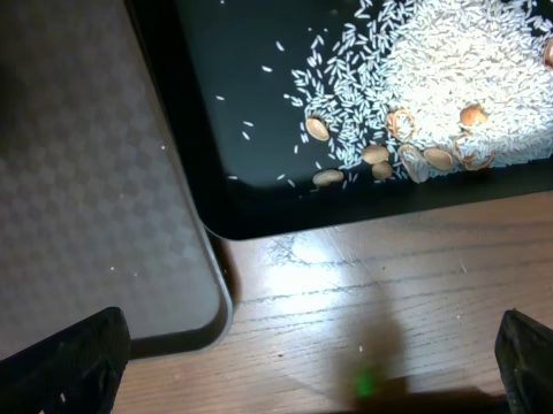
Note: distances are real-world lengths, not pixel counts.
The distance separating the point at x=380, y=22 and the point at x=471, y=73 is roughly six centimetres.
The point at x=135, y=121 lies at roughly twenty-seven centimetres from the camera.
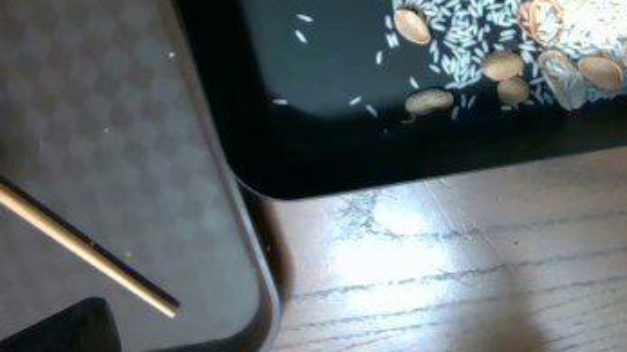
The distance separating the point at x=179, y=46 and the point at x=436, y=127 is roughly twelve centimetres.
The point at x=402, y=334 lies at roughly thirty-one centimetres from the camera.
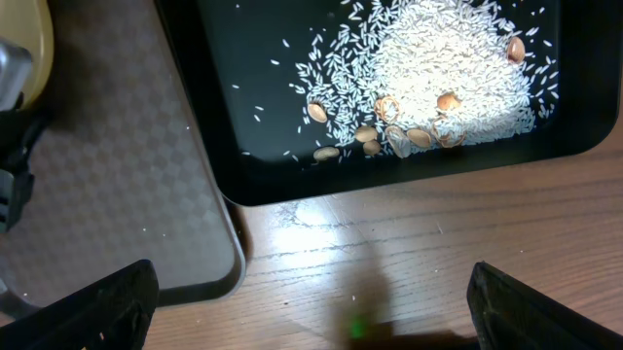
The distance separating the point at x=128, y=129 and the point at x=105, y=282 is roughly twenty-four centimetres.
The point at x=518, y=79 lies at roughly twenty-three centimetres from the camera.
